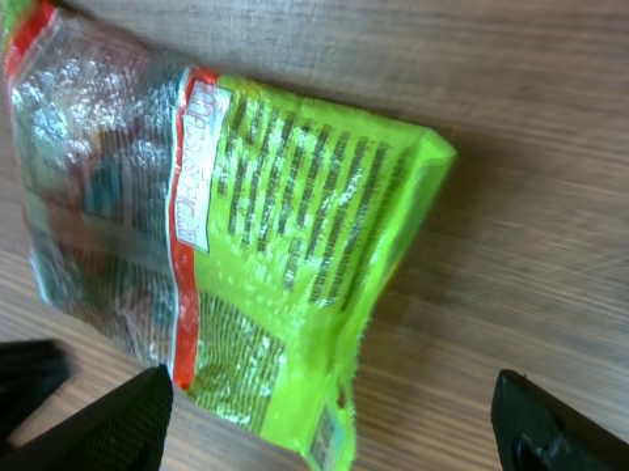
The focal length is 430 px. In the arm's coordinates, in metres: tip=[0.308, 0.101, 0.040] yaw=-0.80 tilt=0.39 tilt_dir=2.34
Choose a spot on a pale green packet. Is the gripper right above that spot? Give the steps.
Pale green packet: pixel (226, 213)
Spot straight below the gripper: (393, 280)
Error right in the image ≈ -0.044 m
Error up in the image ≈ 0.026 m
Image right, in the arm's axes = (cos(yaw), sin(yaw)) = (cos(-0.80), sin(-0.80)) = (0.697, -0.717)
Image up, in the arm's axes = (-sin(yaw), cos(yaw)) = (0.717, 0.697)
Move = error right * image right + error up * image up = -0.044 * (0.697, -0.717) + 0.026 * (0.717, 0.697) = (-0.012, 0.050) m
Target = tip + move = (0.308, 0.101) + (-0.012, 0.050) = (0.296, 0.151) m
Distance to move = sqrt((-0.012)^2 + 0.050^2) = 0.051 m
Lined up (within 0.02 m)? 0.051 >= 0.02, so no
